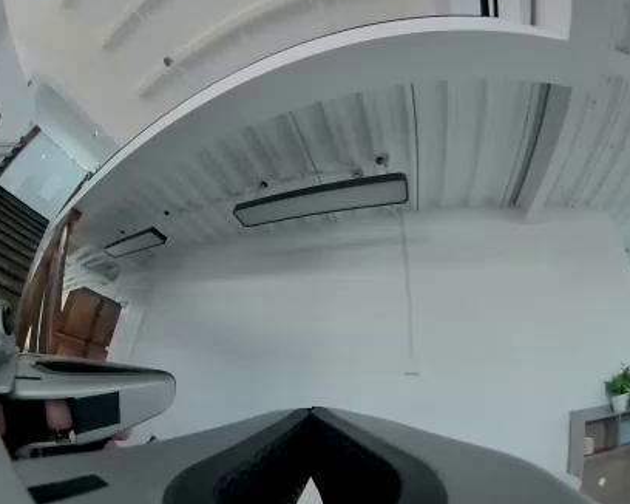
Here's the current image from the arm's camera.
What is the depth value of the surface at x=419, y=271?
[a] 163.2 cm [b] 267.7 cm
[a]
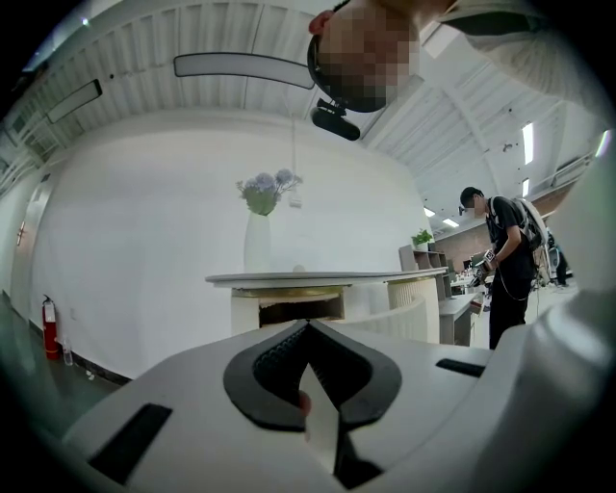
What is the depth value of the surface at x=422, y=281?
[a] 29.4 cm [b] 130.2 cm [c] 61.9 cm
[c]
